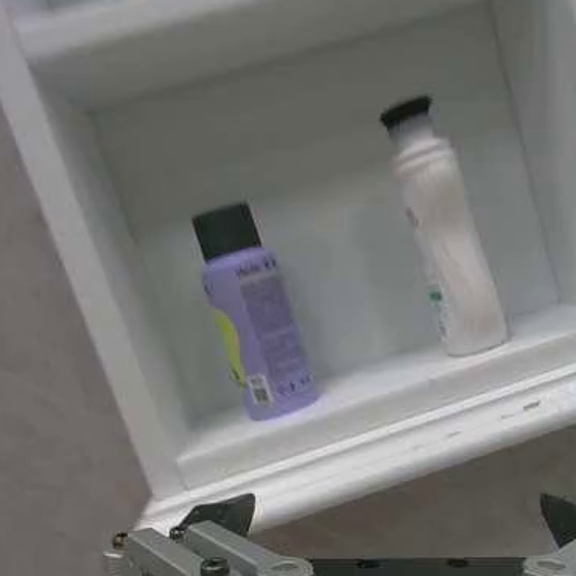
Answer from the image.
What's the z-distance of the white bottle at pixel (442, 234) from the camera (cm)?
I'd estimate 35 centimeters.
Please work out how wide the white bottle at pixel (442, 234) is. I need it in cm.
Around 3 centimeters across.
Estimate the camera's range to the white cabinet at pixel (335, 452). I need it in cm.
Around 32 centimeters.
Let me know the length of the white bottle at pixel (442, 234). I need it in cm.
That's around 15 centimeters.
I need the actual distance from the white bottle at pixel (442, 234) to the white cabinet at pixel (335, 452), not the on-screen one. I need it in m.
Around 0.14 meters.
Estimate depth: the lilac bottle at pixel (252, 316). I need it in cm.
33 centimeters or so.
